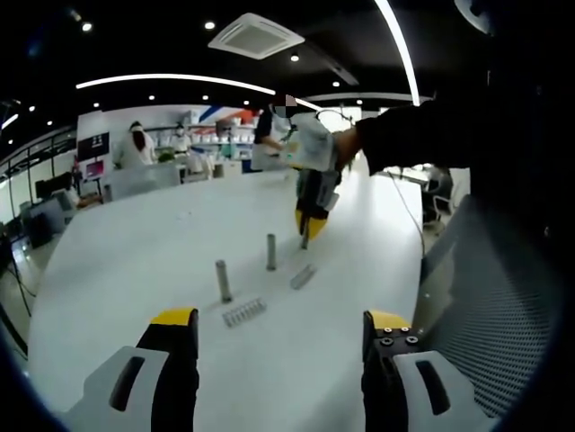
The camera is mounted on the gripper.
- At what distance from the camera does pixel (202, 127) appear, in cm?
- 418.0 centimeters
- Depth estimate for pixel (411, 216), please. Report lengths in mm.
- 589 millimeters
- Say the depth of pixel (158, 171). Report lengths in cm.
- 94.3 centimeters
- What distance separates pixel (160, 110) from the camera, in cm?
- 331.4 centimeters
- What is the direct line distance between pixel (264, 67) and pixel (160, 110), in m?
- 2.710 meters
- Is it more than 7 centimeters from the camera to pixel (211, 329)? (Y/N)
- Y
